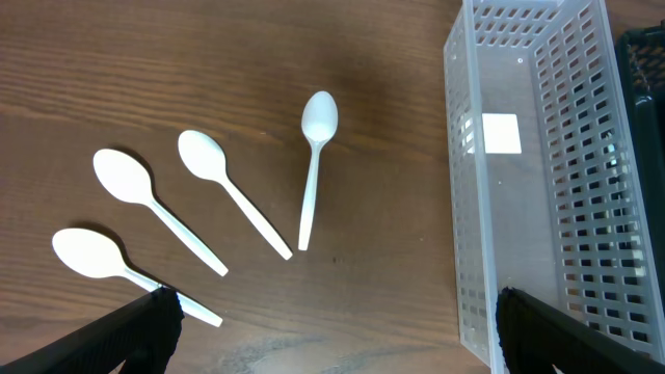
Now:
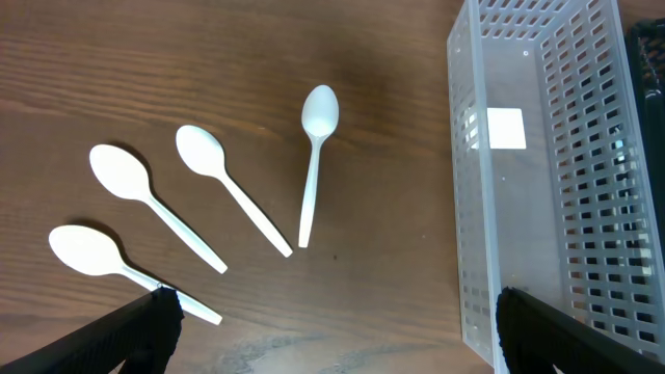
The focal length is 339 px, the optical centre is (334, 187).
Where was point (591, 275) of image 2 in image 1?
[586, 277]
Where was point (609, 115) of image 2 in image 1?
[601, 121]
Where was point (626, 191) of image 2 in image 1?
[618, 194]
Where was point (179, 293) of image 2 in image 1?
[179, 295]
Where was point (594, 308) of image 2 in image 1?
[589, 309]
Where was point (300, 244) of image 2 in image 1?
[300, 247]
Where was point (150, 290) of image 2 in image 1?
[150, 290]
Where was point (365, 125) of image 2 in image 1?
[363, 130]
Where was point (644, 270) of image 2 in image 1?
[636, 271]
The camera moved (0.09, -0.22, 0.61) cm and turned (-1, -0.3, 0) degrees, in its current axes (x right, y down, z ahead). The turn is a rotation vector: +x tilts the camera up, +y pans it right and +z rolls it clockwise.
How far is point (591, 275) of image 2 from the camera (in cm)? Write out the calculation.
In image 1: (586, 277)
Lens distortion: small
With the camera's turn undone = (586, 277) rotated by (1, 0.3, 0) degrees = (588, 271)
Shift in y = 271 - 275 = -4 px, too small to triangulate
Estimated depth ~ 30.3 cm
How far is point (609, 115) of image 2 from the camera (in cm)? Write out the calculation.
In image 1: (601, 121)
Lens distortion: small
With the camera's turn undone = (601, 121) rotated by (1, 0.3, 0) degrees = (605, 115)
Shift in x = 605 - 609 = -4 px, too small to triangulate
Estimated depth ~ 28.6 cm
